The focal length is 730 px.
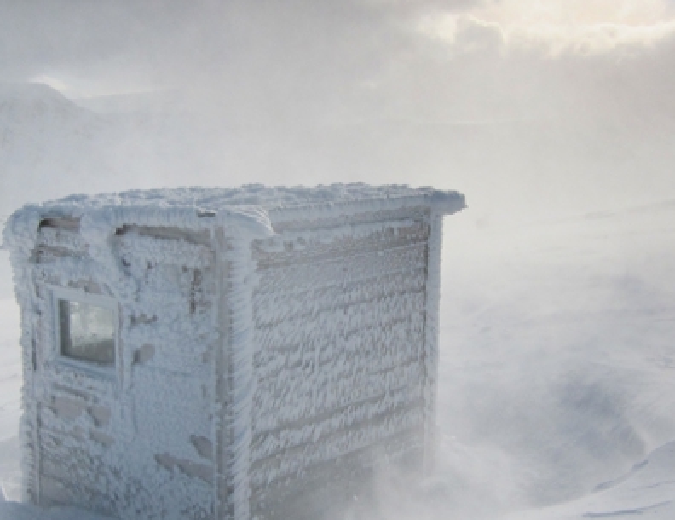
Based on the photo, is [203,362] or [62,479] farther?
[62,479]

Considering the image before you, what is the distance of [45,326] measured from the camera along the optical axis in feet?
24.8

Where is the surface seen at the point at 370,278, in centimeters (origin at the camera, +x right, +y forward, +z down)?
(34, 726, 18)

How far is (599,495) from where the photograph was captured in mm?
7005

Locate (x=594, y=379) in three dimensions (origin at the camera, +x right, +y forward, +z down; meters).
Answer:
(3.62, 10.04, 1.69)

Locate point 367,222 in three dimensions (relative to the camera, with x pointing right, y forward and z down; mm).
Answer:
(294, 7062, -362)

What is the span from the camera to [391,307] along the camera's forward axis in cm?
752

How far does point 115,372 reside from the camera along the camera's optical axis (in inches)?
276

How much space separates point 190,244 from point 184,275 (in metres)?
0.29

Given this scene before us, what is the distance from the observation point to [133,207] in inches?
250

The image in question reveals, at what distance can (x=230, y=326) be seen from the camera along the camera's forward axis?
6.09 metres

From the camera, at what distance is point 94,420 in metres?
7.31

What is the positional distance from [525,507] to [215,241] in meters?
4.50

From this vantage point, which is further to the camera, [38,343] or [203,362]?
[38,343]

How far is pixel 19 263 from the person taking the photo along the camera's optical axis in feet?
25.1

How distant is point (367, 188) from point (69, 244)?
9.86ft

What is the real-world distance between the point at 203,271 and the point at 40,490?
11.4 ft

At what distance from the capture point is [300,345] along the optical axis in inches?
264

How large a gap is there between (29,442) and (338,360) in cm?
335

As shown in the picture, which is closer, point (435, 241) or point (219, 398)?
point (219, 398)

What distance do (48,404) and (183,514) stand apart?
202 cm
